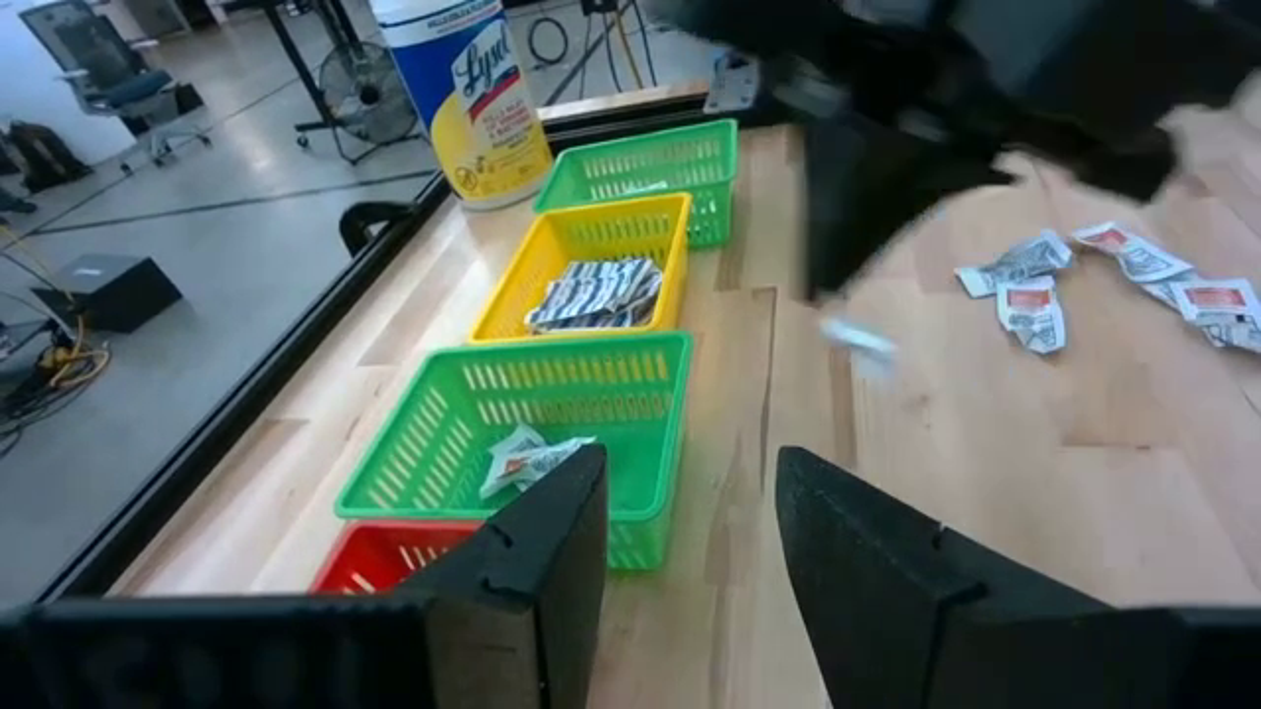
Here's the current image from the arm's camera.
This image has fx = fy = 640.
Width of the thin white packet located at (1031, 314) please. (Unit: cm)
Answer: Approximately 3.1 centimeters.
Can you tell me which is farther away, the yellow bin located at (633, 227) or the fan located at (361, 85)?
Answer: The fan.
